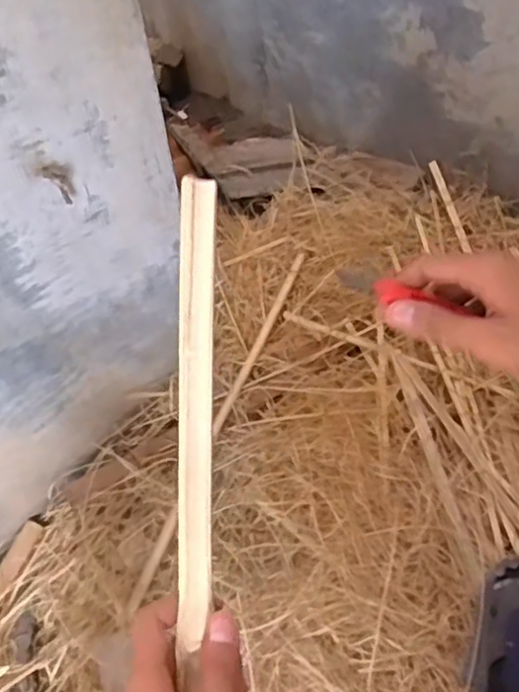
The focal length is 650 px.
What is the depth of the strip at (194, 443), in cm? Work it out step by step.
Endpoints: (197, 178), (194, 651)
Physical size: about 28.2 cm
Apparent size = sqrt((197 - 194)^2 + (651 - 178)^2) = 473 px
Distance = focal length * physical size / apparent size = 650 * 28.2 / 473 = 38.8 cm
